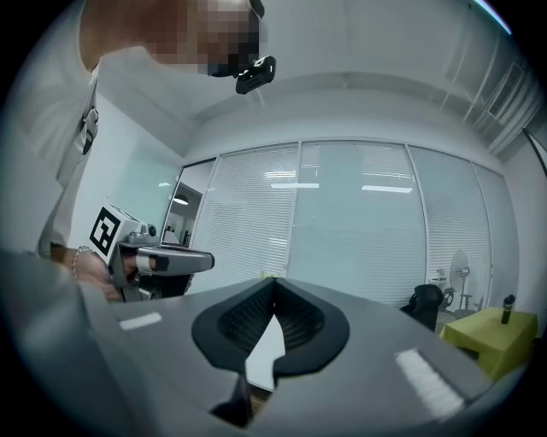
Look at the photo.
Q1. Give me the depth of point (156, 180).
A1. roughly 1.57 metres

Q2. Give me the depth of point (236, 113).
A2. roughly 1.89 metres

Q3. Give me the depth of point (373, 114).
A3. roughly 1.05 metres

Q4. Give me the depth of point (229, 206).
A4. roughly 1.30 metres

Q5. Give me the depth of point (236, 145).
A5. roughly 1.57 metres

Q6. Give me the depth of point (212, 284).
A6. roughly 1.09 metres

